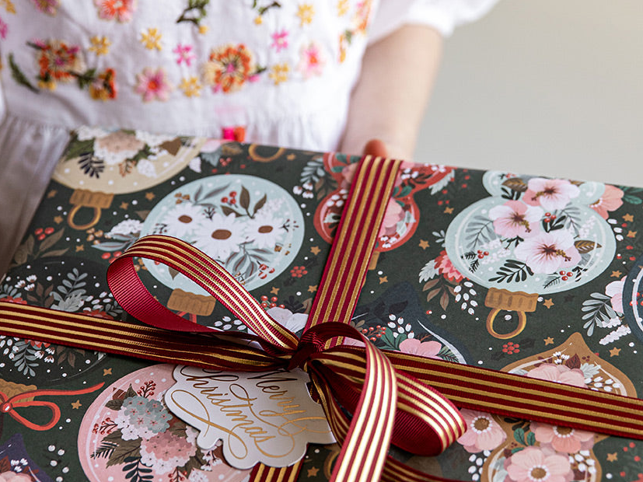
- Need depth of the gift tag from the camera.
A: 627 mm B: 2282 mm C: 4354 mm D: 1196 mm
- A
